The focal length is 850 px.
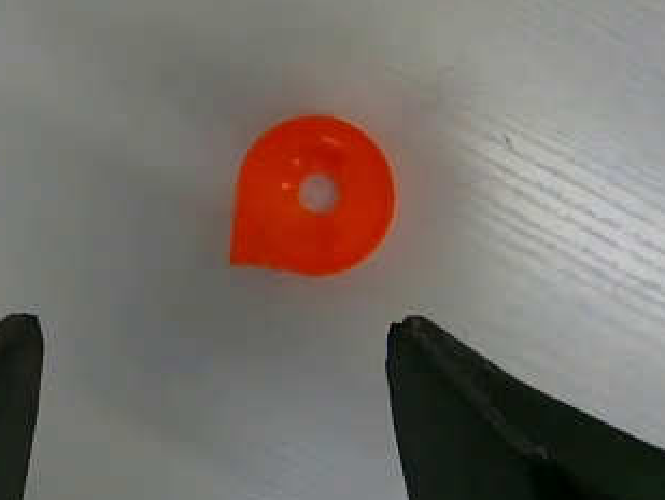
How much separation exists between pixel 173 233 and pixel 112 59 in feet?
0.199

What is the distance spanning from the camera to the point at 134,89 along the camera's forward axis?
270mm

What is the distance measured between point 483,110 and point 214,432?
13.4 centimetres

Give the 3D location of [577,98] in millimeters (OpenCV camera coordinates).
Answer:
(72, -45, 259)

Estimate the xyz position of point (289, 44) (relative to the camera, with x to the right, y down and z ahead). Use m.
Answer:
(-0.014, -0.065, 0.264)

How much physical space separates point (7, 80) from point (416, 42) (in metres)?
0.136

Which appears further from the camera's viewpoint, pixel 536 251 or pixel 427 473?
pixel 536 251

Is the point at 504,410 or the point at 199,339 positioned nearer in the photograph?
the point at 504,410

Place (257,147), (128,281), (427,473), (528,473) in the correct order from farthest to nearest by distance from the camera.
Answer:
(128,281) > (257,147) > (427,473) > (528,473)

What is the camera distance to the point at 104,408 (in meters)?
0.283

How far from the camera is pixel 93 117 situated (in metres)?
0.272

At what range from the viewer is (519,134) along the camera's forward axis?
10.30 inches

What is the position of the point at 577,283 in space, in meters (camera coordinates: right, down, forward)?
(0.073, 0.010, 0.265)

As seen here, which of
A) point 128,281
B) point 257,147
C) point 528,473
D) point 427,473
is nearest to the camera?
point 528,473

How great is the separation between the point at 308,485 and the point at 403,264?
0.259 ft

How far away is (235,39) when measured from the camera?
26.5 cm

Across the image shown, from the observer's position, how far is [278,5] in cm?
26.3

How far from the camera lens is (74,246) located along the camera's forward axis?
27.8 centimetres

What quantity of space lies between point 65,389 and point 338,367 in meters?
0.094

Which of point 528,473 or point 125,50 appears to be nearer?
point 528,473

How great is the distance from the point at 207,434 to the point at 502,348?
0.324 feet

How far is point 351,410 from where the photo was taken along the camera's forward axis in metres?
0.276

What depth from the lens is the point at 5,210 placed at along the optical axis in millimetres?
278
